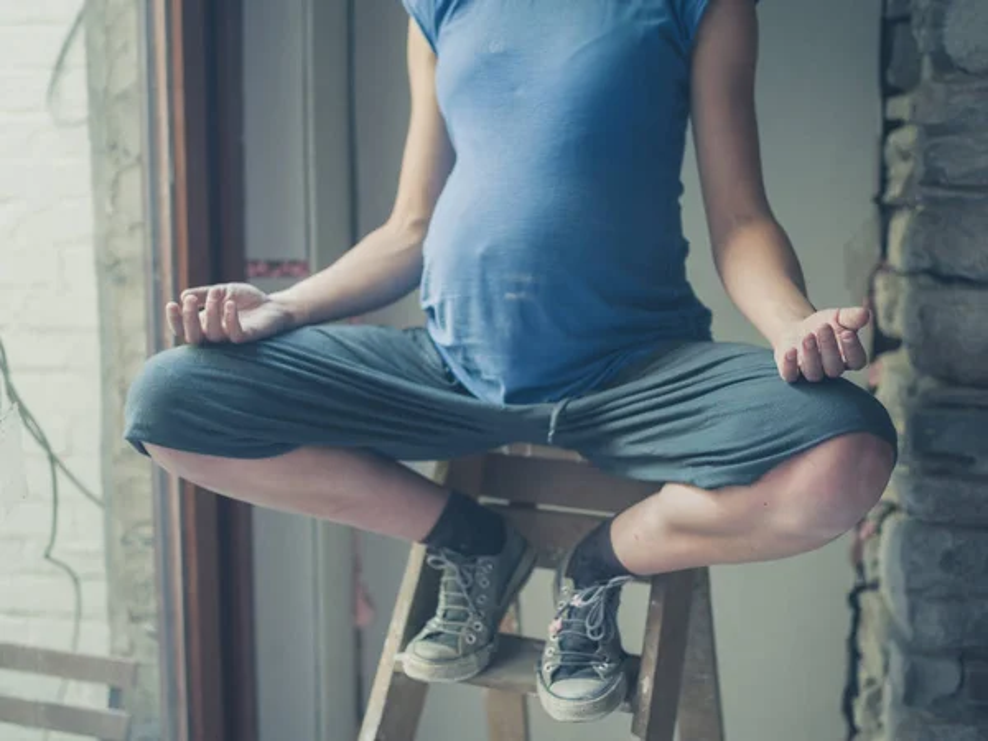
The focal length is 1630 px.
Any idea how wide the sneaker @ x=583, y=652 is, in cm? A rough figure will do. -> 10 centimetres
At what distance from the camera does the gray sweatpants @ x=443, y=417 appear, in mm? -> 1923 millimetres
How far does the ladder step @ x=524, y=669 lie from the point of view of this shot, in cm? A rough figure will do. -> 197 centimetres
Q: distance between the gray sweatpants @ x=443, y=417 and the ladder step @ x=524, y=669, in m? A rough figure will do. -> 0.32 metres
